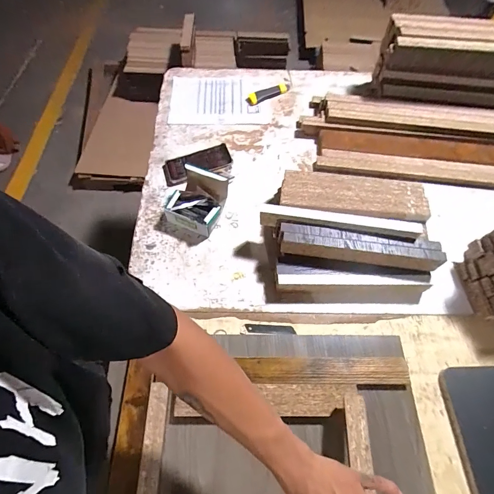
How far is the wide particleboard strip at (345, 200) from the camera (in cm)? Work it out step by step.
Opposite edges: (281, 186), (428, 204)
Physical span parallel to the image plane ≈ 32.3 cm
Span in the image = √((428 - 281)² + (204 - 186)²) = 148 px
Focal length ≈ 320 px
Distance from the camera = focal length · physical span / span in the image = 320 · 32.3 / 148 = 69.8 cm
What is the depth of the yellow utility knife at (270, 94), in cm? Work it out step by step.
Opposite edges: (246, 102), (289, 85)
Physical span parallel to the image plane ≈ 13.8 cm
Span in the image = √((289 - 246)² + (102 - 85)²) = 46 px
Distance from the camera = focal length · physical span / span in the image = 320 · 13.8 / 46 = 96.0 cm
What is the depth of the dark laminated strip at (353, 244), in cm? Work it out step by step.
Opposite edges: (279, 237), (446, 258)
Physical span parallel to the image plane ≈ 33.7 cm
Span in the image = √((446 - 279)² + (258 - 237)²) = 168 px
Distance from the camera = focal length · physical span / span in the image = 320 · 33.7 / 168 = 64.2 cm
